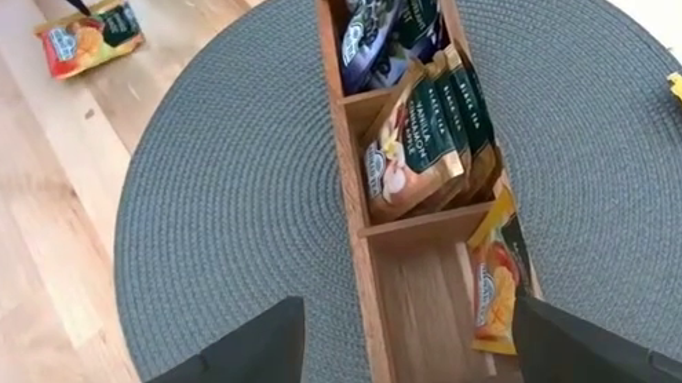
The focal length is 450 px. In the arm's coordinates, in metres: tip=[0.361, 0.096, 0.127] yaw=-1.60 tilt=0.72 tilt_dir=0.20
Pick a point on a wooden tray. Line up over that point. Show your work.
Wooden tray: at (431, 372)
Going straight down, the gripper lands at: (441, 357)
Error right in the picture ≈ -0.006 m
Error up in the picture ≈ -0.007 m
Picture right, in the arm's axes = (cos(yaw), sin(yaw)) = (cos(-1.60), sin(-1.60)) = (-0.029, -1.000)
Picture up, in the arm's axes = (-sin(yaw), cos(yaw)) = (1.000, -0.029)
Move = error right · picture right + error up · picture up = -0.006 · (-0.029, -1.000) + (-0.007) · (1.000, -0.029) = (-0.007, 0.006) m
New position = tip + move = (0.361, 0.096) + (-0.007, 0.006) = (0.354, 0.102) m
Length of the move = √((-0.007)² + 0.006²) = 0.009 m
Lined up already (within 0.02 m)? 0.009 < 0.02, so yes
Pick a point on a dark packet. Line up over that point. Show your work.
Dark packet: at (376, 10)
Going straight down, the gripper lands at: (441, 357)
Error right in the picture ≈ -0.022 m
Error up in the picture ≈ 0.173 m
Picture right, in the arm's axes = (cos(yaw), sin(yaw)) = (cos(-1.60), sin(-1.60)) = (-0.029, -1.000)
Picture up, in the arm's axes = (-sin(yaw), cos(yaw)) = (1.000, -0.029)
Move = error right · picture right + error up · picture up = -0.022 · (-0.029, -1.000) + 0.173 · (1.000, -0.029) = (0.174, 0.017) m
New position = tip + move = (0.361, 0.096) + (0.174, 0.017) = (0.535, 0.113) m
Length of the move = √(0.174² + 0.017²) = 0.175 m
Lined up already (within 0.02 m)? 0.175 ≥ 0.02, so no
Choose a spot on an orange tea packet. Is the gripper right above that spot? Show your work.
Orange tea packet: at (495, 244)
Going straight down, the gripper lands at: (441, 357)
Error right in the picture ≈ 0.029 m
Error up in the picture ≈ 0.046 m
Picture right, in the arm's axes = (cos(yaw), sin(yaw)) = (cos(-1.60), sin(-1.60)) = (-0.029, -1.000)
Picture up, in the arm's axes = (-sin(yaw), cos(yaw)) = (1.000, -0.029)
Move = error right · picture right + error up · picture up = 0.029 · (-0.029, -1.000) + 0.046 · (1.000, -0.029) = (0.045, -0.030) m
New position = tip + move = (0.361, 0.096) + (0.045, -0.030) = (0.406, 0.066) m
Length of the move = √(0.045² + (-0.030)²) = 0.054 m
Lined up (within 0.02 m)? 0.054 ≥ 0.02, so no
